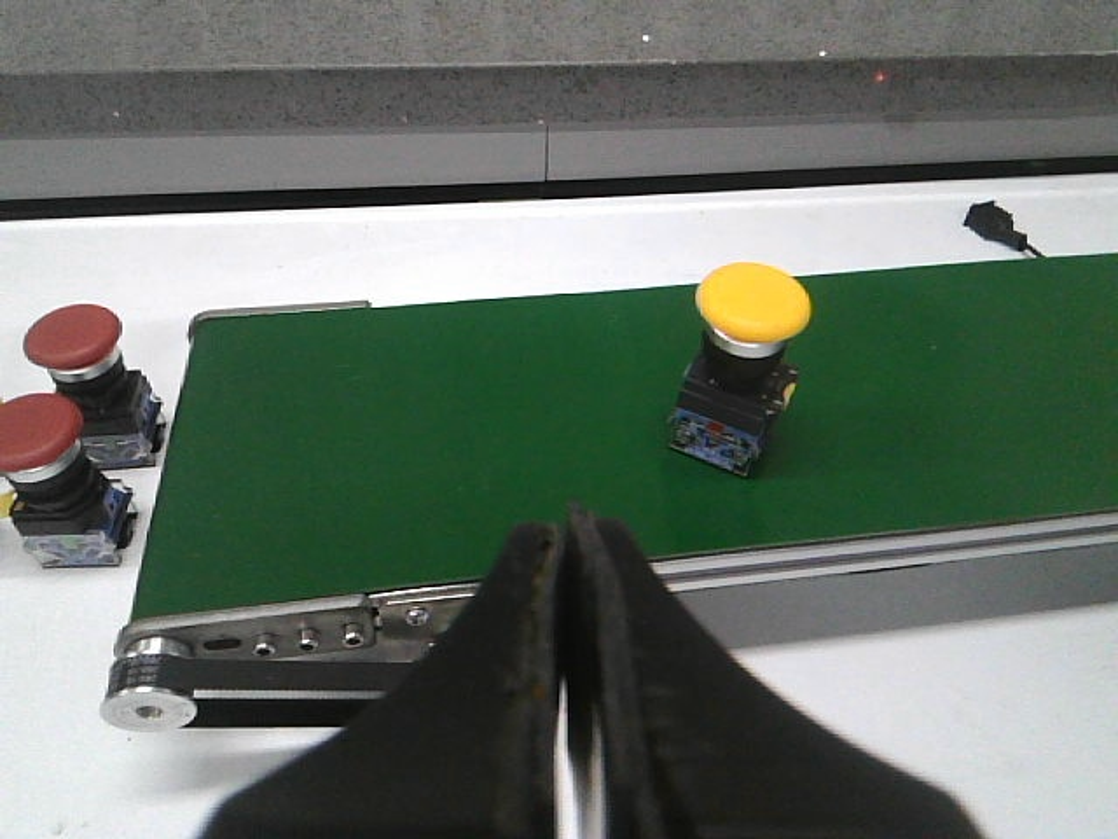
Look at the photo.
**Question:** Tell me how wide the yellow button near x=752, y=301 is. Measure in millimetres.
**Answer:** 37 mm

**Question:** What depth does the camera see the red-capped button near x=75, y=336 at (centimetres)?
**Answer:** 36.1 cm

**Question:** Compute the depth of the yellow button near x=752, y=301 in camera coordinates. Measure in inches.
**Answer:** 11.2 in

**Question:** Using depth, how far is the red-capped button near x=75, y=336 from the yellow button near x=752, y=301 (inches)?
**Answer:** 10.9 in

